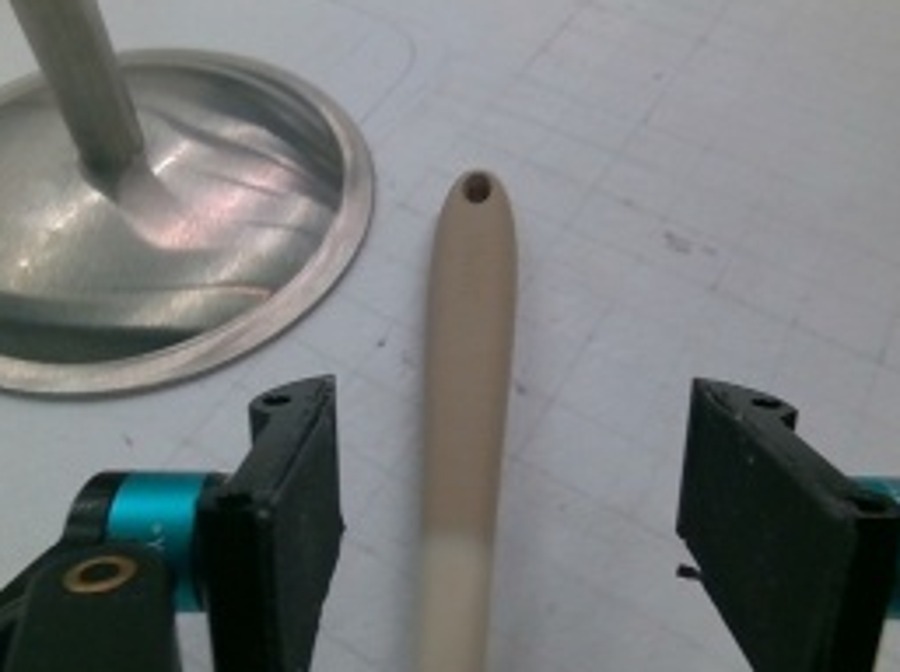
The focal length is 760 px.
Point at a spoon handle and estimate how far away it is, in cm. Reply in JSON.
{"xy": [460, 509], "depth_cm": 17.1}
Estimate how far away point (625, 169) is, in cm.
24.6
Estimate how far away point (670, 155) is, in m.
0.250
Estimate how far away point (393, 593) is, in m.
0.167
